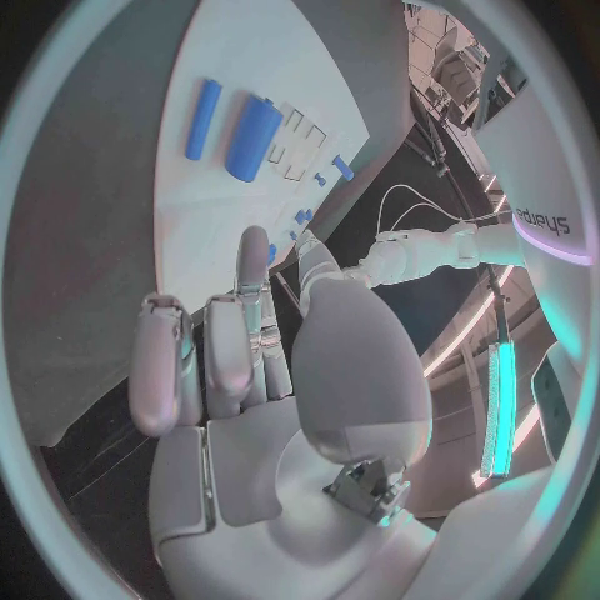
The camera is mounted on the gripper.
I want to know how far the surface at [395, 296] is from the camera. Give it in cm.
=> 93 cm.
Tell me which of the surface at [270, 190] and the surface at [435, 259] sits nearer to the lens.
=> The surface at [270, 190].
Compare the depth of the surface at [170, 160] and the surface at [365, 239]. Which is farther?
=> The surface at [365, 239].
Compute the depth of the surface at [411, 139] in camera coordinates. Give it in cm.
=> 52 cm.
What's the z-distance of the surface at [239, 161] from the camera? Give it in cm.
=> 13 cm.
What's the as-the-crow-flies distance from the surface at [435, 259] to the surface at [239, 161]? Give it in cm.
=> 49 cm.
